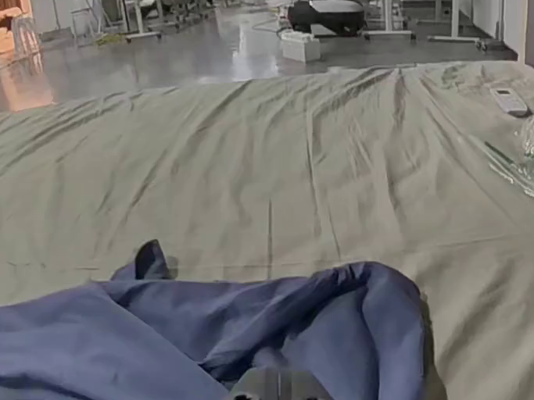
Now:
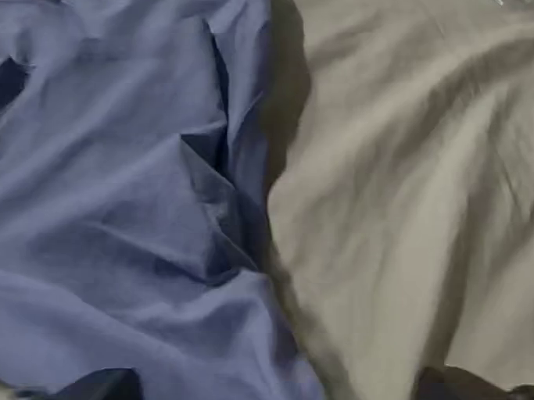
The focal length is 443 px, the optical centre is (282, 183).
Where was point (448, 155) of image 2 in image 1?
out of view
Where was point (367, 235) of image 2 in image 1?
out of view
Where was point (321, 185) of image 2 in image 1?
out of view
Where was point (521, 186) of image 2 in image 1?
out of view
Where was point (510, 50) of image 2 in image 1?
out of view
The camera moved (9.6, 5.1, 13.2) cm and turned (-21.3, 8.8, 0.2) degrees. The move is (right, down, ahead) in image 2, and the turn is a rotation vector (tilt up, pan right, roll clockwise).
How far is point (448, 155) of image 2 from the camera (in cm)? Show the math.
Same point in image 1: out of view, so can't triangulate
Depth ≈ 22.6 cm
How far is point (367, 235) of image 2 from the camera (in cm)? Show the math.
Same point in image 1: out of view, so can't triangulate
Depth ≈ 19.7 cm
